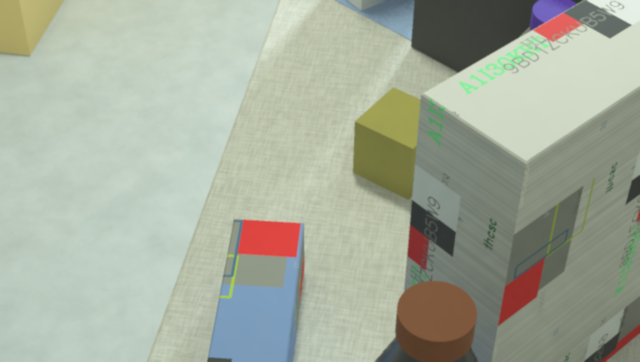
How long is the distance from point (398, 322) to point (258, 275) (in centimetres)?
19.9

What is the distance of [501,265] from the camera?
472mm

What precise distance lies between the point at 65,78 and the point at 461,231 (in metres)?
1.771

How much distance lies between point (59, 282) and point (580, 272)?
4.467 feet

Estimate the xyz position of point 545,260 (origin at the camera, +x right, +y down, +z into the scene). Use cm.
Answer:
(9.7, 3.4, 49.2)

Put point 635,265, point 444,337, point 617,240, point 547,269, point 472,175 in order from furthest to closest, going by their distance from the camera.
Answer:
point 635,265
point 617,240
point 547,269
point 472,175
point 444,337

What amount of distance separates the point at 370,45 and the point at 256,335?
315 millimetres

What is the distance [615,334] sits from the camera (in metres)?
0.611

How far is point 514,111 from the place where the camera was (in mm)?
453

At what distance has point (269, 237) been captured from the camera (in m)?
0.639

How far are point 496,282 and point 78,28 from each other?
1.911 meters

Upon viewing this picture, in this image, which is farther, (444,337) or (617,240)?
(617,240)

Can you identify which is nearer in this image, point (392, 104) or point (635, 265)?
point (635, 265)

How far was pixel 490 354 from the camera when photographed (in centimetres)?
50.9

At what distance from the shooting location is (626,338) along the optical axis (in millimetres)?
628

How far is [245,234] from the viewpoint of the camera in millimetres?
640

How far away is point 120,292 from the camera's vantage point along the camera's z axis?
1764mm

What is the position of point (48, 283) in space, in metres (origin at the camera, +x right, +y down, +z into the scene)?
(-0.421, 0.159, 1.777)

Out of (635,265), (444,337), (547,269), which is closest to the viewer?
(444,337)

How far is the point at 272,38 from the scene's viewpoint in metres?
0.843

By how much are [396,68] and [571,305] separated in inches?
12.41

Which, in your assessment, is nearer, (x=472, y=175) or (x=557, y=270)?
(x=472, y=175)

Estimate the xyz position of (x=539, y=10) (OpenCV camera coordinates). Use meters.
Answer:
(0.131, -0.102, 0.681)
